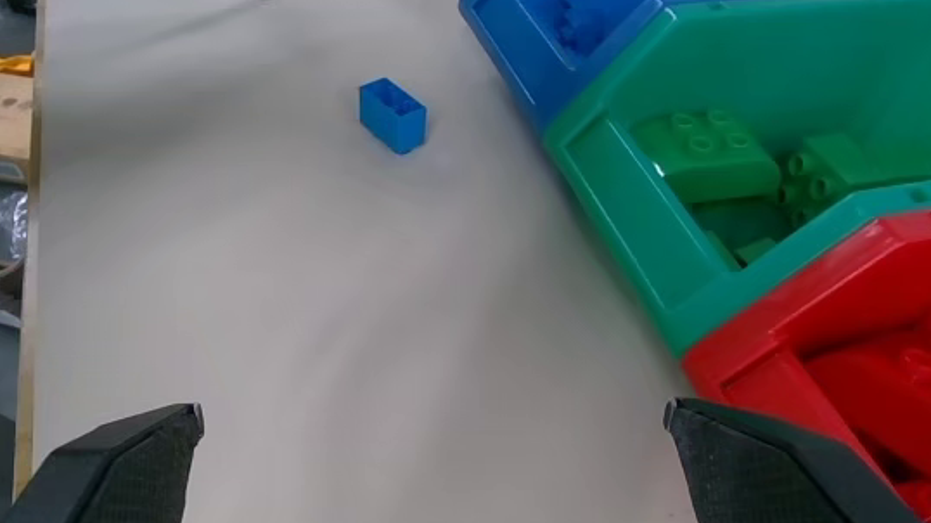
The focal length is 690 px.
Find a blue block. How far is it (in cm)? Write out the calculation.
Location: (390, 115)
Edges: (360, 88), (425, 142)
Size in pixels = sqrt((425 - 360)**2 + (142 - 88)**2) = 85 px
Actual size ~ 3.9 cm
Depth = focal length * actual size / size in pixels = 690 * 3.9 / 85 = 31.7 cm
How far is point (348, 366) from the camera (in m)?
0.255
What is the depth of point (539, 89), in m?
0.294
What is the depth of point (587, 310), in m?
0.270
